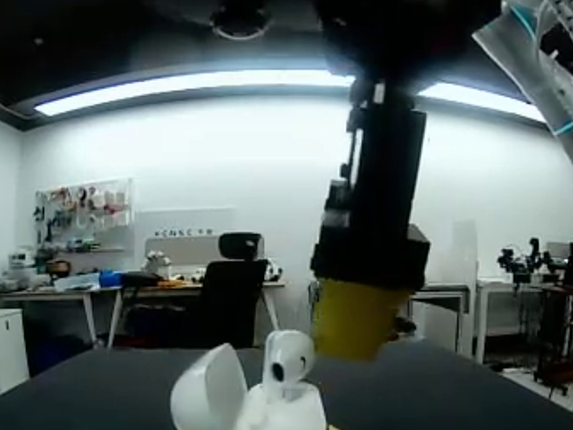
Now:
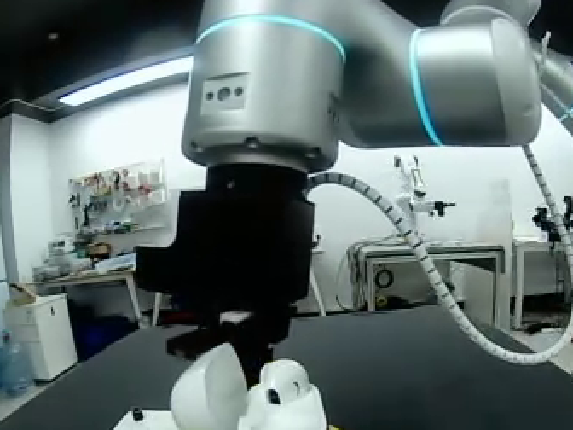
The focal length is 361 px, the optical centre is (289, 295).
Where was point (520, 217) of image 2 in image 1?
[485, 258]
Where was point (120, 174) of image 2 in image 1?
[86, 192]
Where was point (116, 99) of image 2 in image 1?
[91, 114]
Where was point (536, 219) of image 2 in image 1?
[501, 260]
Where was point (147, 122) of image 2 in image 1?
[119, 140]
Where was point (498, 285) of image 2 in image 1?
[462, 325]
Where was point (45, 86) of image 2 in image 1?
[24, 91]
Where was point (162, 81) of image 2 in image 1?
[140, 99]
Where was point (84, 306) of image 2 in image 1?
[39, 324]
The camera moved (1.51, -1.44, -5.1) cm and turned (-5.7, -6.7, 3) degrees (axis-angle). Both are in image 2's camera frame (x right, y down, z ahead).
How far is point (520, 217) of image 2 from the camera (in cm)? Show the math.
Same point in image 1: (485, 258)
Lens distortion: too large to triangulate
Depth by eye ≈ 280.8 cm
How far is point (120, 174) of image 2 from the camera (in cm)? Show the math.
Same point in image 1: (86, 192)
Lens distortion: too large to triangulate
Depth by eye ≈ 308.0 cm
